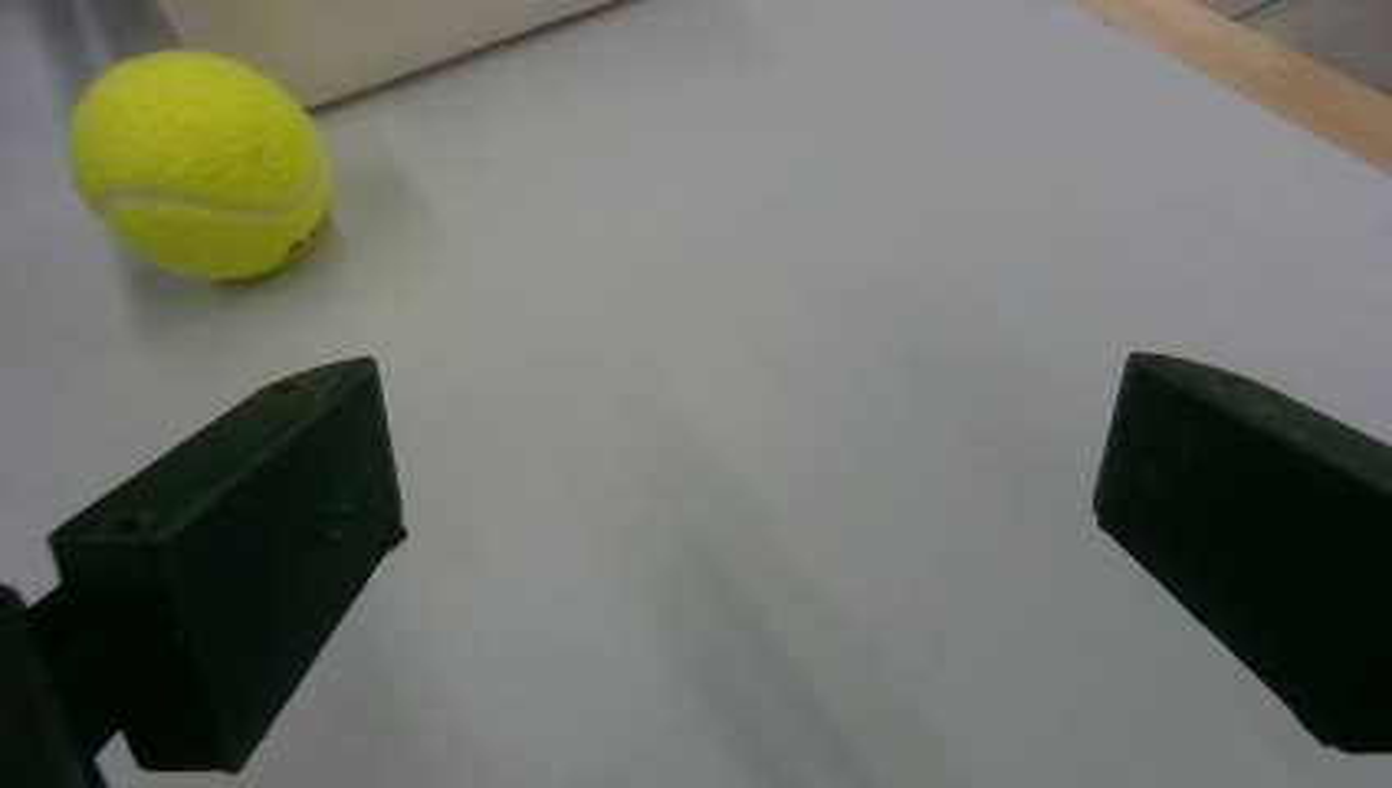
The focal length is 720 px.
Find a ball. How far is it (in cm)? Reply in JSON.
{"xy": [201, 169], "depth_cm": 19.7}
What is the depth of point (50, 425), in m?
0.210
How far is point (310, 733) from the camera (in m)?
0.163
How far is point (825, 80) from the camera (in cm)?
30.9
